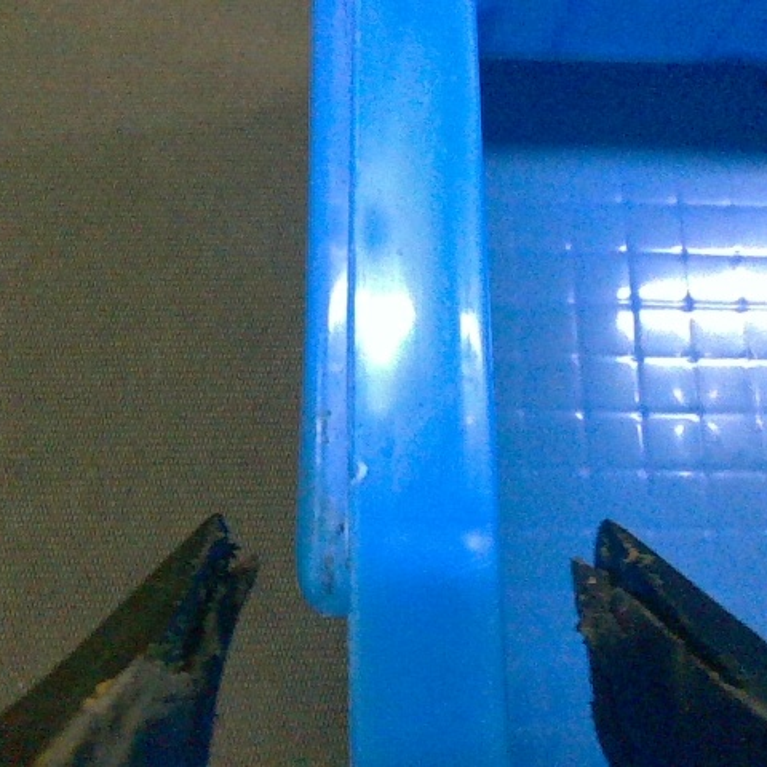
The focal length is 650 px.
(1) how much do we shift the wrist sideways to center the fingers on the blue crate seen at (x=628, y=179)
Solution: Roughly 96 millimetres right.
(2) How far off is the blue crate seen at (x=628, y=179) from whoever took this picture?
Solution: 250 millimetres.
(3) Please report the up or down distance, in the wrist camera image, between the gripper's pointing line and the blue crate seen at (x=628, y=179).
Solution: Jog 16 millimetres up.
